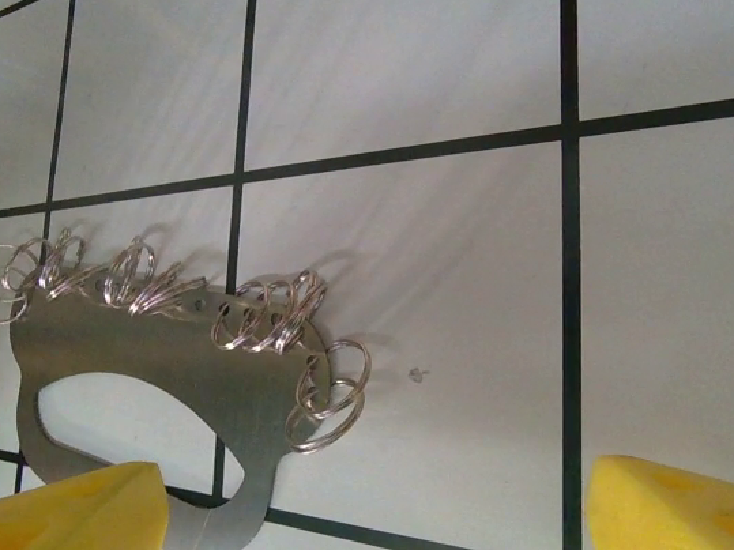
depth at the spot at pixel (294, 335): 15.2 centimeters.
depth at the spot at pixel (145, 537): 8.5 centimeters.
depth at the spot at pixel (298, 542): 14.4 centimeters.
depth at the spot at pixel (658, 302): 11.3 centimeters.
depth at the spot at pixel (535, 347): 12.3 centimeters.
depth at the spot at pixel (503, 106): 13.6 centimeters.
